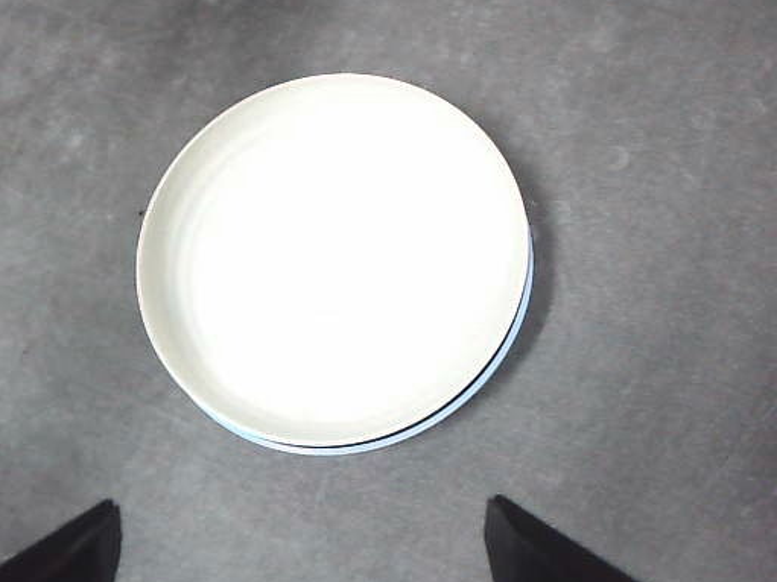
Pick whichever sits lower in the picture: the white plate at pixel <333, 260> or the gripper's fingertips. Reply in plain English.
The gripper's fingertips are lower in the picture.

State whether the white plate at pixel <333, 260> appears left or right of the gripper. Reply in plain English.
Compared with the jaws, the white plate at pixel <333, 260> is off to the right.

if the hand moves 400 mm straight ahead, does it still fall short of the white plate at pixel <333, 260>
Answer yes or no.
no

